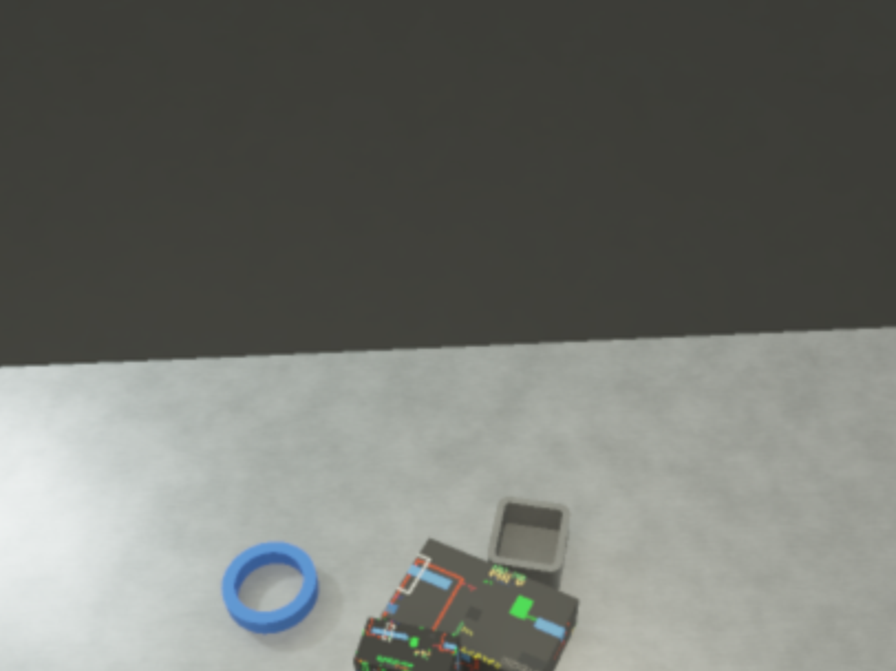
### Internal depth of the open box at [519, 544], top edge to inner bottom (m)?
Approx. 0.042m

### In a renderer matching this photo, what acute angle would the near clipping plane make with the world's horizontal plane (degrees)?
Approx. 45°

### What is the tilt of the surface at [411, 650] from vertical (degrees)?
Approx. 90°

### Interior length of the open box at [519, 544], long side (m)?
Approx. 0.074m

